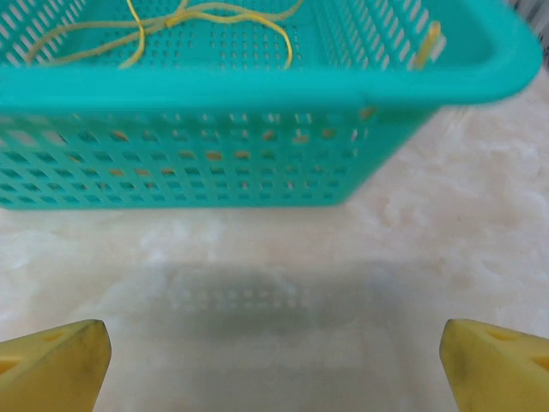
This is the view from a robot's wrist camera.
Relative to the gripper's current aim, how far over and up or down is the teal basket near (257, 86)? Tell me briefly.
The offset is 0.5 cm to the left and 6.3 cm up.
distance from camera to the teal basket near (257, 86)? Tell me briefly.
I'd estimate 8.5 cm.
